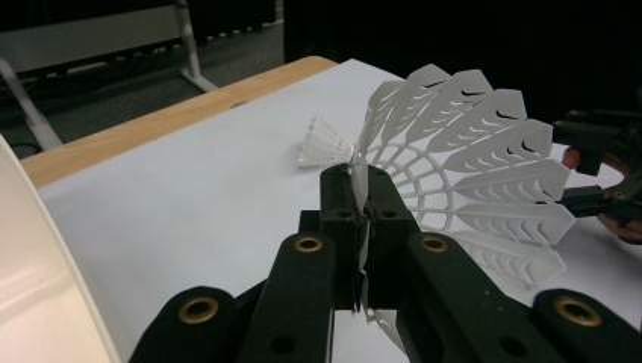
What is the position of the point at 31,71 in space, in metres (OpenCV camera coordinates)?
(-1.231, -0.469, 1.389)

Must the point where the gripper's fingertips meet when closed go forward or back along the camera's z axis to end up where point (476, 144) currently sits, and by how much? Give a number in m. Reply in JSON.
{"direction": "forward", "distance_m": 0.033}

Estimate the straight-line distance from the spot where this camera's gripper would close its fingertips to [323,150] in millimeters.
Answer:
256

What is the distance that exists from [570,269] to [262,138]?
364mm

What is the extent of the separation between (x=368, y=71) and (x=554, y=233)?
0.522 meters

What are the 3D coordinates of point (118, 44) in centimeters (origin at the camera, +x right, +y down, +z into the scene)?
(-94.4, -64.6, 153.0)

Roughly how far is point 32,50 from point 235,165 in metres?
1.504

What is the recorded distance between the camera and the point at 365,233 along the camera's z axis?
0.081m

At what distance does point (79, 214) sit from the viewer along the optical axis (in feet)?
1.032

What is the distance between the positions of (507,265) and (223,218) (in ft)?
0.837

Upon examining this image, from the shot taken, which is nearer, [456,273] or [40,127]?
[456,273]

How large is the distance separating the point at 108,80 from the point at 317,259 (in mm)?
2160

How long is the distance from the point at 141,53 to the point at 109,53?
1.731 feet

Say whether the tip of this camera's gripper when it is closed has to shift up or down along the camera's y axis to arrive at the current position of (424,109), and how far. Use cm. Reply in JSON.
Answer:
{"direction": "up", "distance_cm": 3.7}

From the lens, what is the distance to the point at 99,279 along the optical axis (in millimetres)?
267

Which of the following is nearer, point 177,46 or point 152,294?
point 152,294

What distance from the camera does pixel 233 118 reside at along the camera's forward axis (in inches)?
18.15

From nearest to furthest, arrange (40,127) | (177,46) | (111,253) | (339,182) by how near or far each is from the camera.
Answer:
(339,182)
(111,253)
(40,127)
(177,46)

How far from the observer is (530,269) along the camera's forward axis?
0.135 meters

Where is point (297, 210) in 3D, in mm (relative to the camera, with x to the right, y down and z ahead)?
(-23, 30, 340)

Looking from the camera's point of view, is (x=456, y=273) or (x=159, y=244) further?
(x=159, y=244)

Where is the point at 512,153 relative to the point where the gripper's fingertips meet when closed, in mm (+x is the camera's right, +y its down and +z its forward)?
(72, -19, 27)

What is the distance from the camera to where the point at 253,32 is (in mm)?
2496

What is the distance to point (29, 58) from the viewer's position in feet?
4.347

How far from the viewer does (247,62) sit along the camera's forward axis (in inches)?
82.70

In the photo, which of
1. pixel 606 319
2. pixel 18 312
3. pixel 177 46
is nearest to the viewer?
pixel 606 319

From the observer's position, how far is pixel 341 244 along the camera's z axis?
3.16 inches
